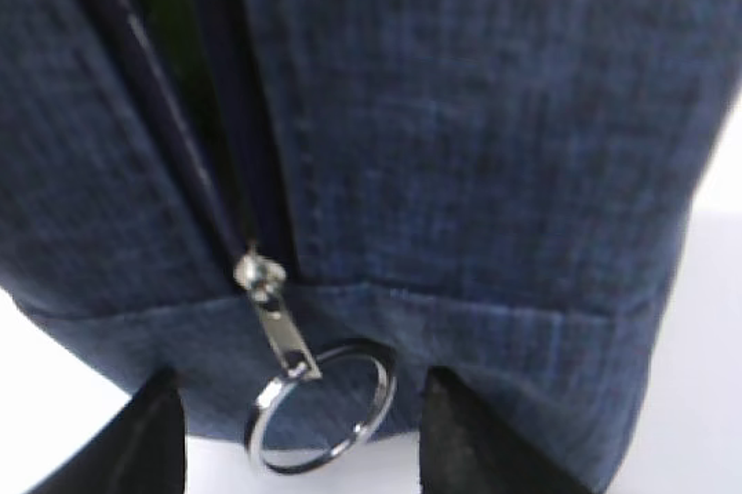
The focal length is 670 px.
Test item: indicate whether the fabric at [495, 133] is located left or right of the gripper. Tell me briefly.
Going by the photo, right.
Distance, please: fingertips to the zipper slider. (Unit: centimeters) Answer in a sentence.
It measures 4.0 centimeters.
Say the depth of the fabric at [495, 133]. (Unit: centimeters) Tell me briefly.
Looks like 6.8 centimeters.
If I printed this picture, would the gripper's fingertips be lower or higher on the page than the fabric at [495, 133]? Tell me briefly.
The gripper's fingertips are lower in the picture.
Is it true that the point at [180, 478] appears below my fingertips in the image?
Yes.
